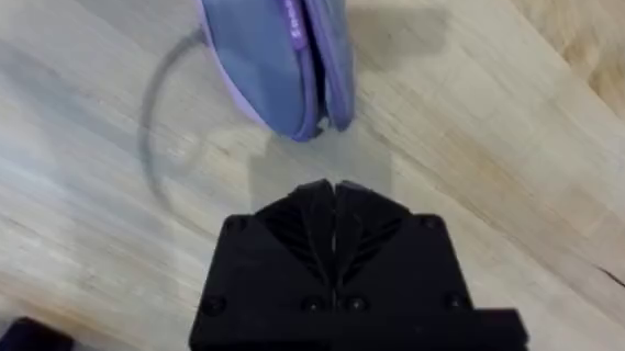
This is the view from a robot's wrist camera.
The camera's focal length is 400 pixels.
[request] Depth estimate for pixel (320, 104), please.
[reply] 21.3 cm
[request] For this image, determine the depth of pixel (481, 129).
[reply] 31.3 cm
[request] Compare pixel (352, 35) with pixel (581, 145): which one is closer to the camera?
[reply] pixel (352, 35)
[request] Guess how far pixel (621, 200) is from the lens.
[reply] 35.3 cm
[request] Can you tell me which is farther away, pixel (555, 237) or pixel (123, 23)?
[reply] pixel (555, 237)
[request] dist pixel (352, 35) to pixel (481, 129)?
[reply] 12.8 cm
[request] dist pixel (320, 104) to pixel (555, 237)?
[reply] 27.7 cm
